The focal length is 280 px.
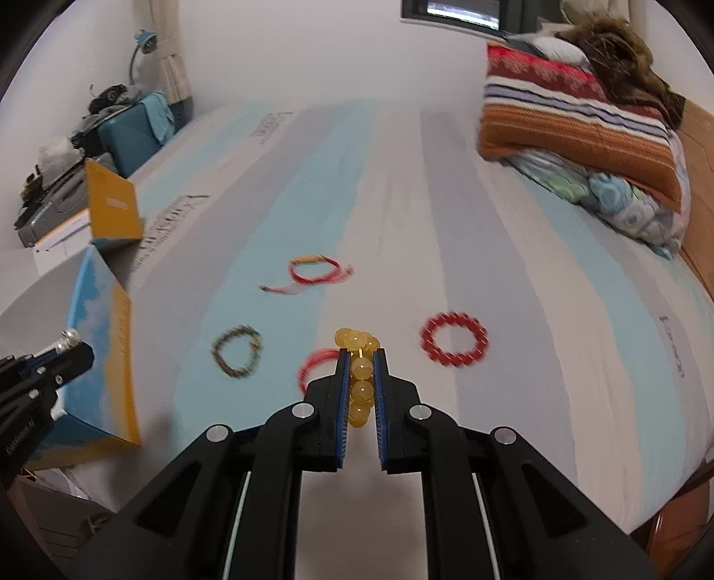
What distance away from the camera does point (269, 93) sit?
2.947ft

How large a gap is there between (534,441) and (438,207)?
0.419 metres

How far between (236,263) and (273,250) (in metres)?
0.059

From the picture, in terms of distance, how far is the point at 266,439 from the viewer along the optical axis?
6.1 cm

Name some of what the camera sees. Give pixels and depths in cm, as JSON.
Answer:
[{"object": "bed", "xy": [558, 357], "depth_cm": 27.6}]

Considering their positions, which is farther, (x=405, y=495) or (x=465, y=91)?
(x=465, y=91)

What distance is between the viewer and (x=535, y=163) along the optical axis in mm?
615

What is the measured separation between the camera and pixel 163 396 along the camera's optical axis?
0.742 ft

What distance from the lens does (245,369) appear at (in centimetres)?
25.8

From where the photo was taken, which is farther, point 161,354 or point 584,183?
point 584,183

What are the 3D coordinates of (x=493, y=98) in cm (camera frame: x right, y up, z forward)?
(36.9, 55.2, 58.3)

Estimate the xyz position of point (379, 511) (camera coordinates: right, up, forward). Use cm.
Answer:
(1.2, -18.7, 17.8)

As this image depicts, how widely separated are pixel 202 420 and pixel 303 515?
0.440 ft

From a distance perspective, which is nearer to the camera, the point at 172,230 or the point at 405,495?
the point at 405,495

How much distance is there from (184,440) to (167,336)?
0.135 m

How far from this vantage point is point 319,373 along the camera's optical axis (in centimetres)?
26.0

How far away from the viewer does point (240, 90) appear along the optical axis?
87.6 centimetres

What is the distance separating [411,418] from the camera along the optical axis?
71 millimetres
